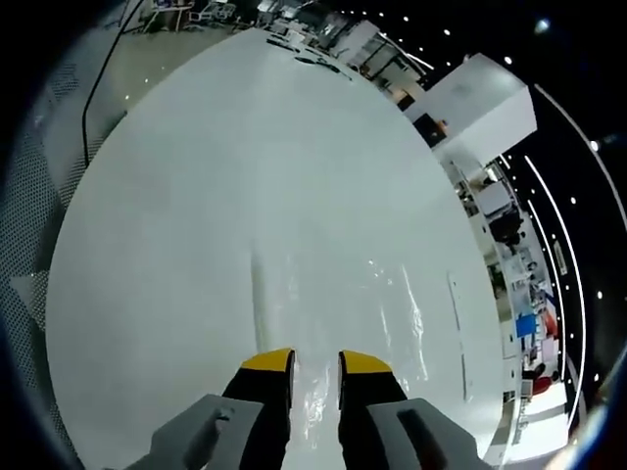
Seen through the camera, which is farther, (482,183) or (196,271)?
(482,183)

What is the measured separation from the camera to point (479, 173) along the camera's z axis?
5.893 ft

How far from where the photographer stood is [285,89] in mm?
330

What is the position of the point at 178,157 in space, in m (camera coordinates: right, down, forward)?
(-0.134, -0.095, 0.157)

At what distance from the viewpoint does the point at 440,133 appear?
1.915 m

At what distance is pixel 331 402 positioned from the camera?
14.7cm

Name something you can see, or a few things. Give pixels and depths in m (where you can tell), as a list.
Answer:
- mesh chair (29, 206)
- bag (338, 304): 0.193 m

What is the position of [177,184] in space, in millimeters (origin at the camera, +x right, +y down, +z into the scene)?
(-122, -61, 149)

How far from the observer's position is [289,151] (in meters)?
0.246

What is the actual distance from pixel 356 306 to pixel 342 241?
2.91 inches

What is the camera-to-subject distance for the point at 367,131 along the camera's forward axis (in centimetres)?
44.5

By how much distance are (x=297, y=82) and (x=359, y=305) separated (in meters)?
0.512

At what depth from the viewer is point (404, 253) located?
0.296 metres

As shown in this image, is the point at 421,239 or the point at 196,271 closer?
the point at 196,271

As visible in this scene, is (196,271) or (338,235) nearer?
(196,271)

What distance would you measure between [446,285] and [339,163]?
1.008 ft

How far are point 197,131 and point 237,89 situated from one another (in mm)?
155

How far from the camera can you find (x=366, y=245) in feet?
0.825
